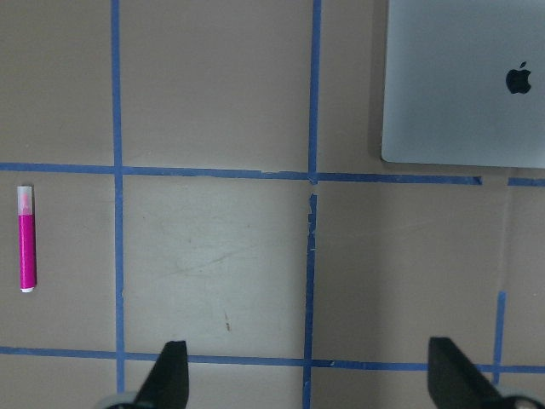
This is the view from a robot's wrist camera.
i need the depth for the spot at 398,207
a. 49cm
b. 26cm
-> a
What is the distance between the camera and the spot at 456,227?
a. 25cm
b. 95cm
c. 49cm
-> c
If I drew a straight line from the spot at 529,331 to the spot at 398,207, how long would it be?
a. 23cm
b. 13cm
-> a
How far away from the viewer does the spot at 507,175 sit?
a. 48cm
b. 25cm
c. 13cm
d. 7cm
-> a
